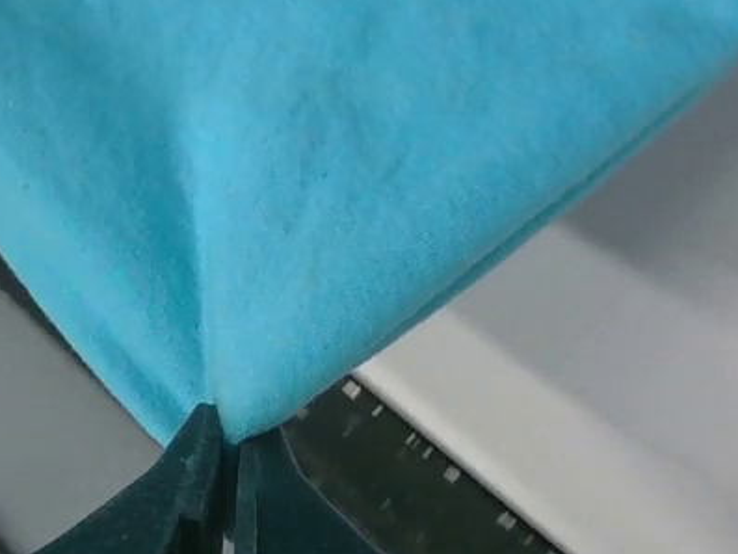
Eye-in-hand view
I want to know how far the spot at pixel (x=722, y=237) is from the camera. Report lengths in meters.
It's about 0.172 m away.
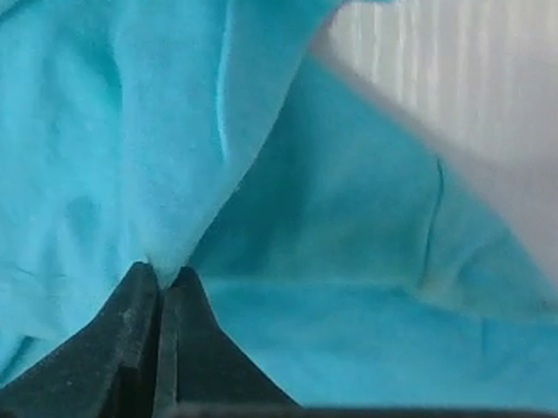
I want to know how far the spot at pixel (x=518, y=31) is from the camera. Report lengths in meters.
It's about 0.169 m away.
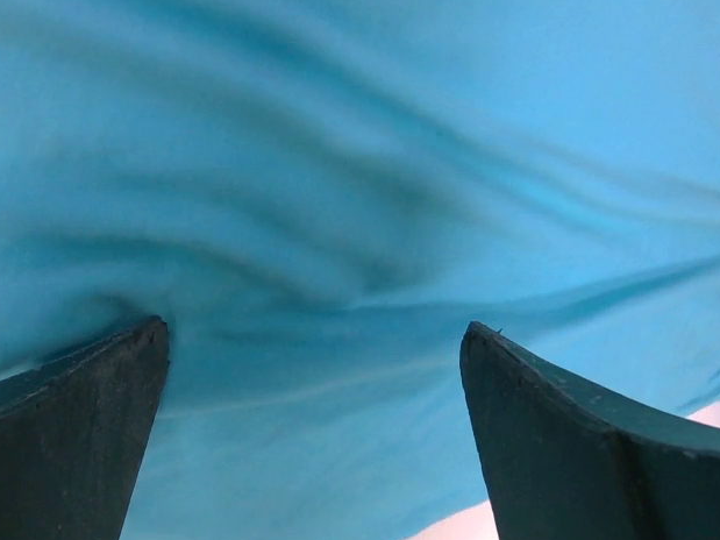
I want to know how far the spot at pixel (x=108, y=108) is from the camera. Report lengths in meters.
It's about 0.120 m away.
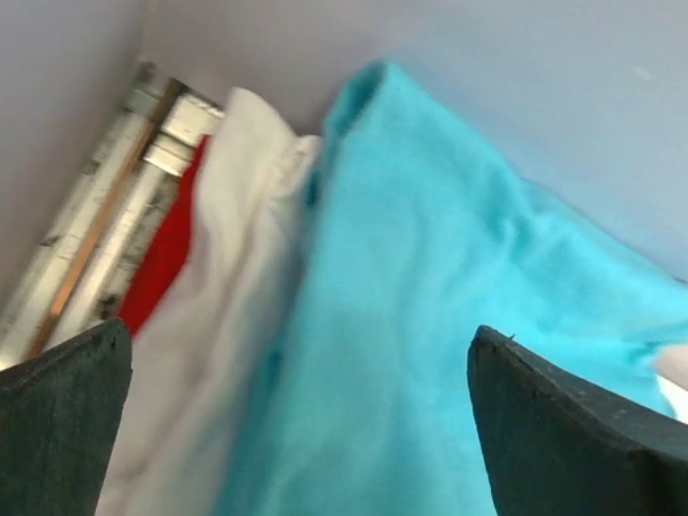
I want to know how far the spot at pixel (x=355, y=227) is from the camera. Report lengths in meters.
It's about 0.227 m away.
